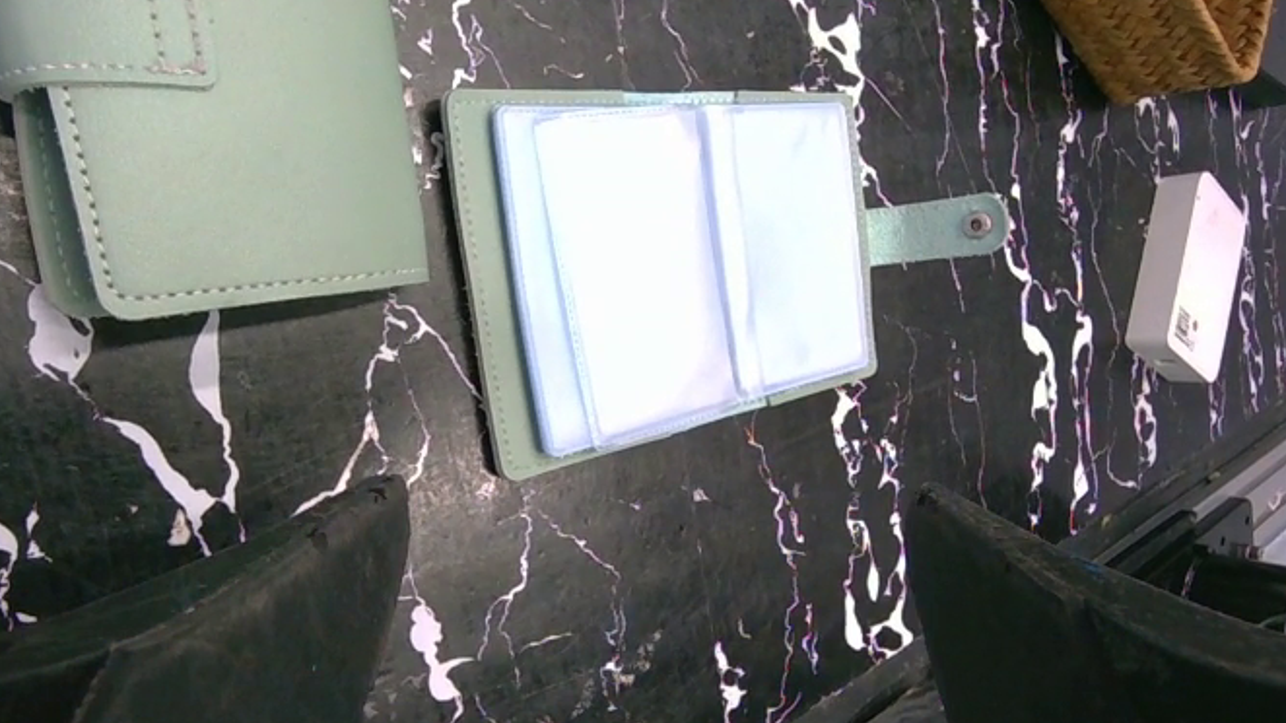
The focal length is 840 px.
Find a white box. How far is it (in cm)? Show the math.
Location: (1199, 226)
Edges: (1168, 377), (1208, 173)
Span in the image = √((1208 - 1168)² + (377 - 173)²) = 208 px
Real span ≈ 11.2 cm
Depth = focal length × real span / span in the image = 840 × 11.2 / 208 = 45.2 cm
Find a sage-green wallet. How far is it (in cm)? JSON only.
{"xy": [193, 41], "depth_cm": 15.6}
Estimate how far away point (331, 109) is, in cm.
17.6
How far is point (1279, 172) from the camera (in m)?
0.573
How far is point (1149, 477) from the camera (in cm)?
47.8
